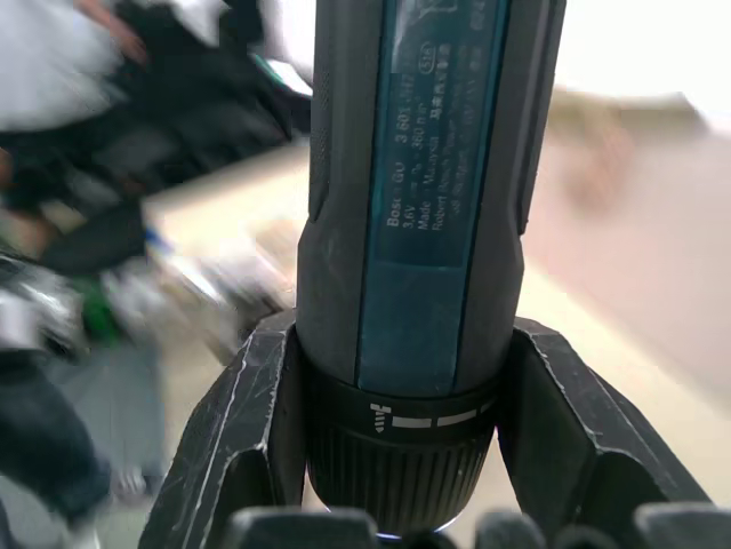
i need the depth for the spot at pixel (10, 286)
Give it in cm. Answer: Depth: 35.7 centimetres.
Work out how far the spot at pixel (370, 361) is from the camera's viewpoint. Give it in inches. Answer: About 2.6 inches.
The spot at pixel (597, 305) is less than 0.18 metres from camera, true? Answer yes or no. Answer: no
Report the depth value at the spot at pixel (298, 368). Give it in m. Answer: Somewhere near 0.075 metres.
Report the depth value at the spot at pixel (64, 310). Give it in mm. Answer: 364 millimetres from the camera.
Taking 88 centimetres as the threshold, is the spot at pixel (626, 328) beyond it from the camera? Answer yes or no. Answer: no
